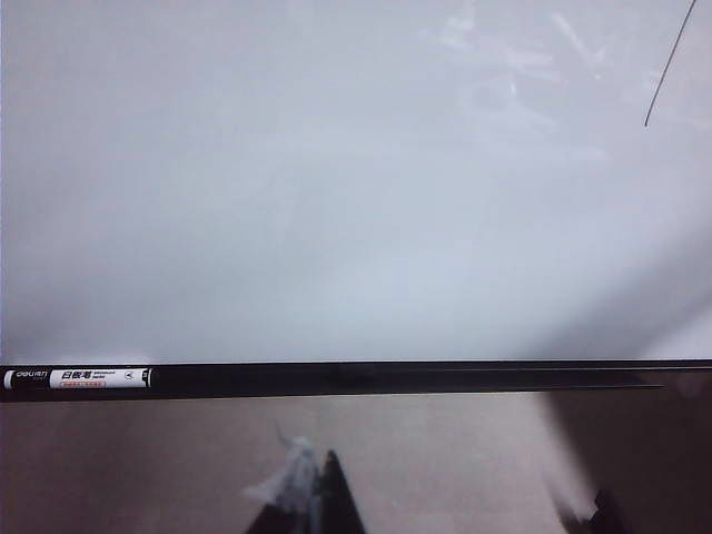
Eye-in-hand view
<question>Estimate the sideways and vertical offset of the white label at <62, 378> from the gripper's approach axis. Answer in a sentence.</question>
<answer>It's 0.233 m left and 0.193 m down in the gripper's frame.</answer>
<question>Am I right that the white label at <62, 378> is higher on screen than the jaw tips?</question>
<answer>Yes.</answer>
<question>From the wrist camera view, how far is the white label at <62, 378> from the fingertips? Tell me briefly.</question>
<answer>The gap is 0.389 m.</answer>
